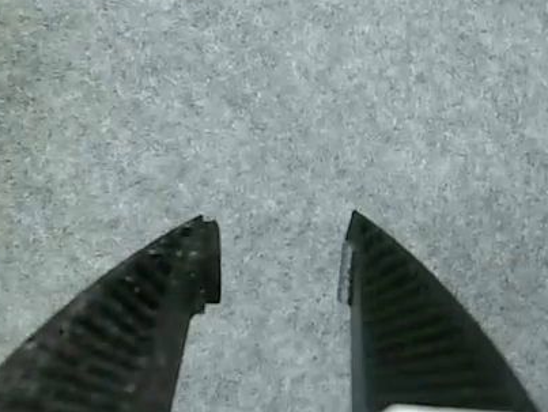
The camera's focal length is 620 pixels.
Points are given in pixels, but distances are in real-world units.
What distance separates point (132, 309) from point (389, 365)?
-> 4cm
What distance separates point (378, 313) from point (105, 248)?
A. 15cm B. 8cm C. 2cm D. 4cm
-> A. 15cm
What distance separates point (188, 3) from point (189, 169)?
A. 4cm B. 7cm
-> B. 7cm
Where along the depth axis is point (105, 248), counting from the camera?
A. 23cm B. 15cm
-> A. 23cm
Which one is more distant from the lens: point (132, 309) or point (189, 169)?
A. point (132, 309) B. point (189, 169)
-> B. point (189, 169)
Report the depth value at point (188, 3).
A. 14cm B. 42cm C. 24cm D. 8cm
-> C. 24cm
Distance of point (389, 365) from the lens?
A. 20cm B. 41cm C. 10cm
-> C. 10cm
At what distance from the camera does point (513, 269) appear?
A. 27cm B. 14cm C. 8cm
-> A. 27cm
